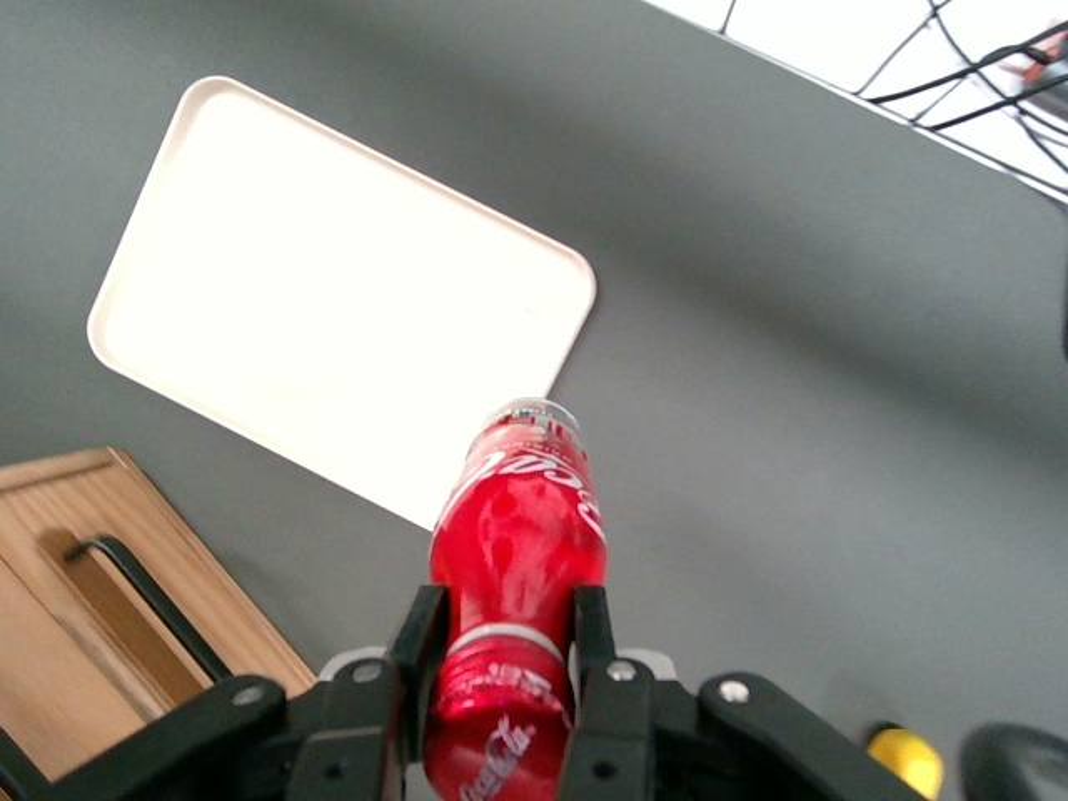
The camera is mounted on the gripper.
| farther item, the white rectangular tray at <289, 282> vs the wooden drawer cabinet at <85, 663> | the white rectangular tray |
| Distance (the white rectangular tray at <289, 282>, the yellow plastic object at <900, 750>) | 25.7 in |
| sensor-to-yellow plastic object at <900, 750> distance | 21.1 in |
